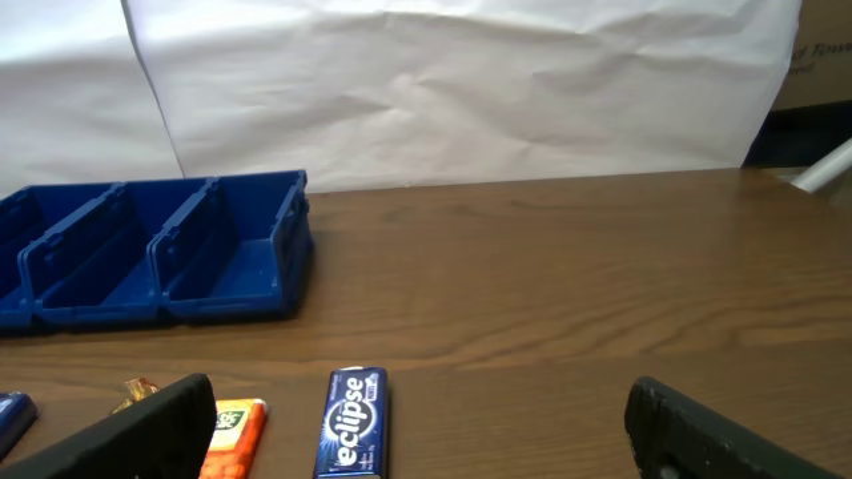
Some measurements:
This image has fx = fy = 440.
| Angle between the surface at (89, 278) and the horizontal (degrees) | 87 |
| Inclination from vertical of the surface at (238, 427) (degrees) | 86 |
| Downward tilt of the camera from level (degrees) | 30 |
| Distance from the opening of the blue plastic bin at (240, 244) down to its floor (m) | 0.078 |
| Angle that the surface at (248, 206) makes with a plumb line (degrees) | 1 |
